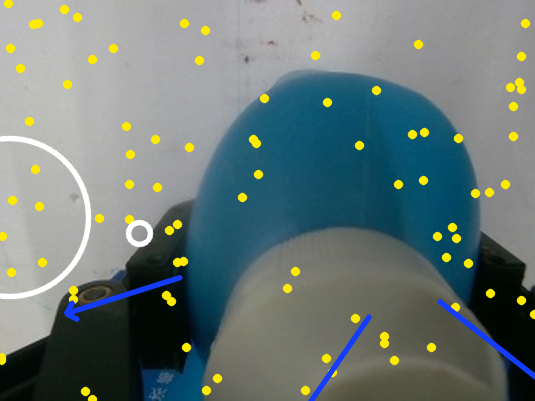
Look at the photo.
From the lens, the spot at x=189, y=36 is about 21.8 centimetres away.
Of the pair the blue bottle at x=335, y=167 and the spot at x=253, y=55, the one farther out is the spot at x=253, y=55.
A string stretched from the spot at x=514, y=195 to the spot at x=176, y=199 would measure 22.5 centimetres.
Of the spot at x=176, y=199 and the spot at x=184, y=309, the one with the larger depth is the spot at x=176, y=199.
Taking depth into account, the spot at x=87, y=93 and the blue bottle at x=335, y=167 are 20.7 centimetres apart.
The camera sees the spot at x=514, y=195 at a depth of 23.6 centimetres.
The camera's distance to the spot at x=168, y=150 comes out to 23.9 centimetres.
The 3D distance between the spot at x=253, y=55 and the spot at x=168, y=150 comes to 8.1 centimetres.
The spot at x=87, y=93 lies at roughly 23.0 centimetres from the camera.
